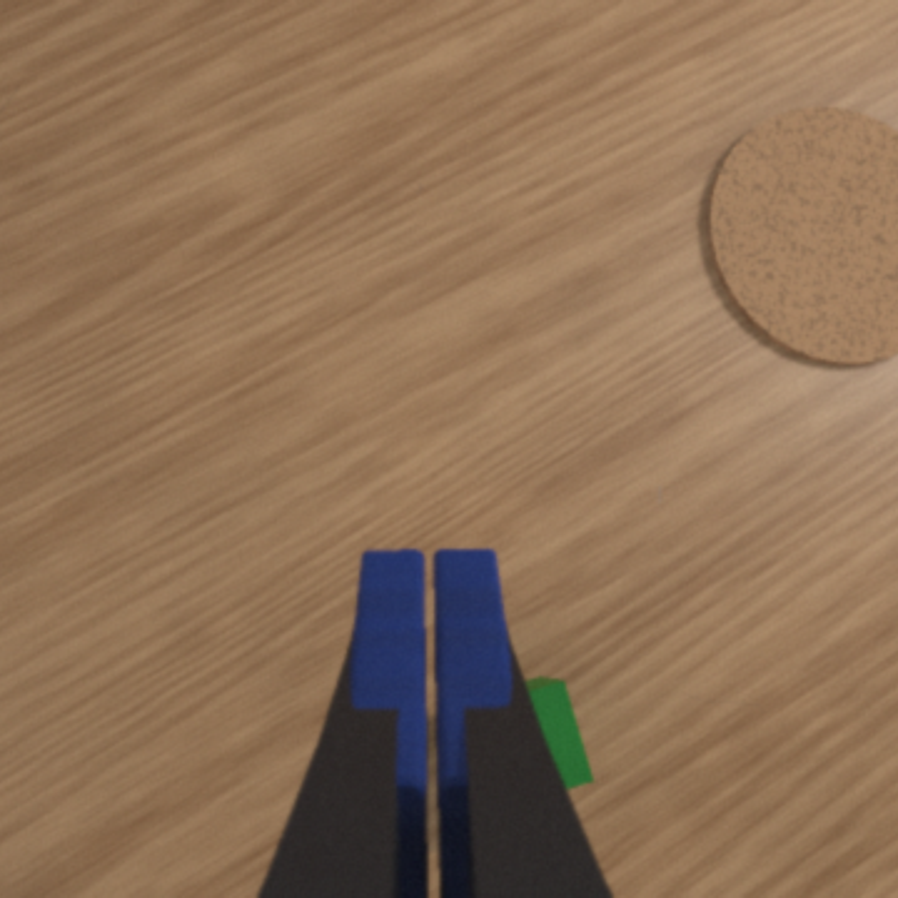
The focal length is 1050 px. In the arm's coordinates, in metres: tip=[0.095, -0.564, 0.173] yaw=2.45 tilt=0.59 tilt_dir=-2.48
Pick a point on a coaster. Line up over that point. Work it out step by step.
Coaster: pixel (834, 235)
Where the gripper would land: (325, 630)
Error right in the picture ≈ 0.196 m
Error up in the picture ≈ 0.148 m
Picture right, in the arm's axes = (cos(yaw), sin(yaw)) = (cos(2.45), sin(2.45)) = (-0.770, 0.638)
Picture up, in the arm's axes = (-sin(yaw), cos(yaw)) = (-0.638, -0.770)
Move = error right * picture right + error up * picture up = 0.196 * (-0.770, 0.638) + 0.148 * (-0.638, -0.770) = (-0.245, 0.011) m
Goal = tip + move = (0.095, -0.564) + (-0.245, 0.011) = (-0.150, -0.553) m
Distance to move = sqrt((-0.245)^2 + 0.011^2) = 0.245 m
Already lined up (within 0.02 m)? 0.245 >= 0.02, so no
